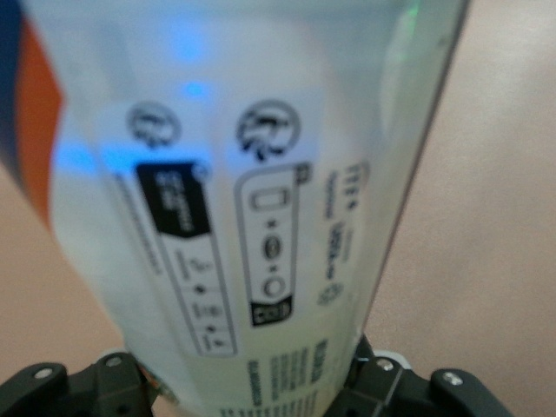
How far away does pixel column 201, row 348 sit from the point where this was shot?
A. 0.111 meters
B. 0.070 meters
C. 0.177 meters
B
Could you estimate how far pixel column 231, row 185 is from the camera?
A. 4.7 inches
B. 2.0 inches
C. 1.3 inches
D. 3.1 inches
B
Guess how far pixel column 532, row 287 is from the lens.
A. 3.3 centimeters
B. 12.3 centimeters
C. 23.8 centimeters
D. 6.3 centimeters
C
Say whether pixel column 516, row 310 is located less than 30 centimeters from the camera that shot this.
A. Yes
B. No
A
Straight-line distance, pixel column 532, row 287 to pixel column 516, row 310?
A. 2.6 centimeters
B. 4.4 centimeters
A
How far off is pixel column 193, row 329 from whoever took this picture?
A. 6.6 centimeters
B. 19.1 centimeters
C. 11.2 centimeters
A
